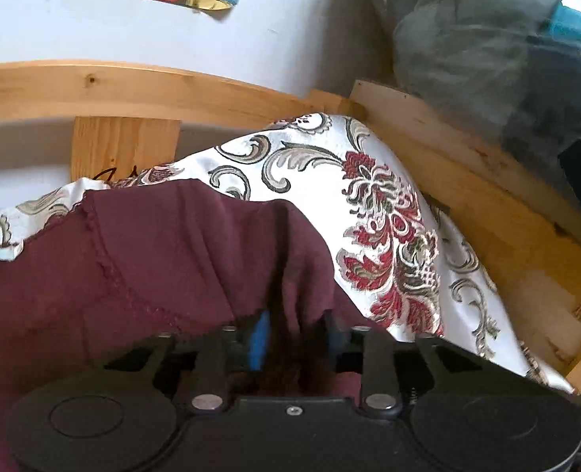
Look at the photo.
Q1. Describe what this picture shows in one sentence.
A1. A maroon piece of fabric lies over a white cloth with a red and grey floral pattern, in front of a wooden frame, with black gripper parts along the bottom.

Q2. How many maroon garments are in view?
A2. There is one maroon garment.

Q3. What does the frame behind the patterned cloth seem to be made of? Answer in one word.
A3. Wood

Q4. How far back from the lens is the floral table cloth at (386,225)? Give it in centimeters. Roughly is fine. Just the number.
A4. 24

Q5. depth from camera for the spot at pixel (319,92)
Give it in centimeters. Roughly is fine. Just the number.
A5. 41

